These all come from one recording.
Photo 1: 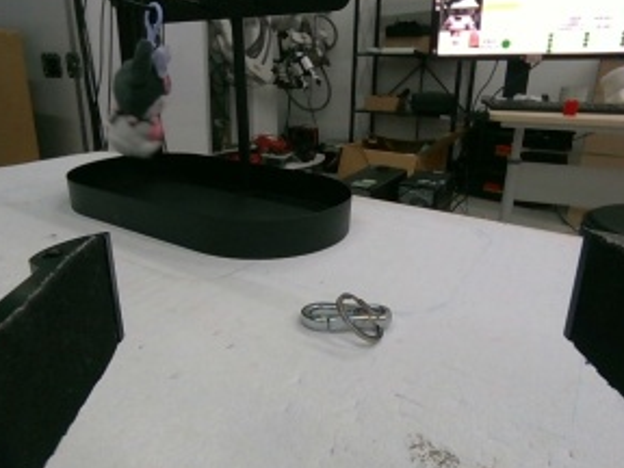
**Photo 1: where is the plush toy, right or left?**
left

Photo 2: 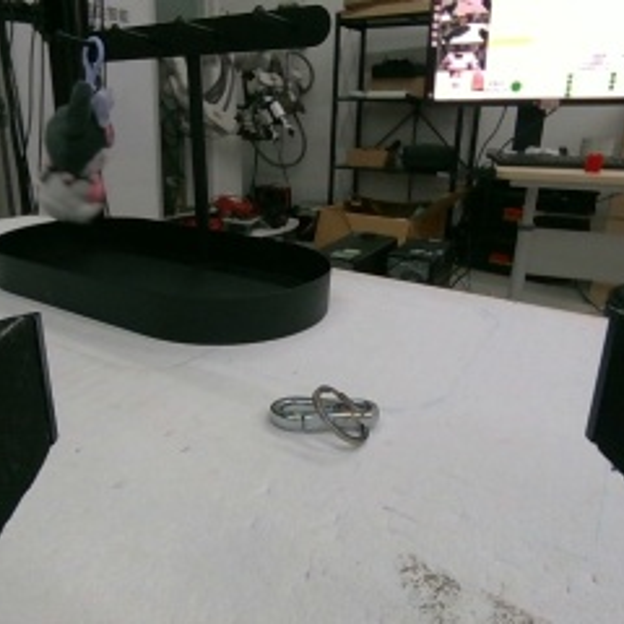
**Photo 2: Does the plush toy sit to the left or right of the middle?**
left

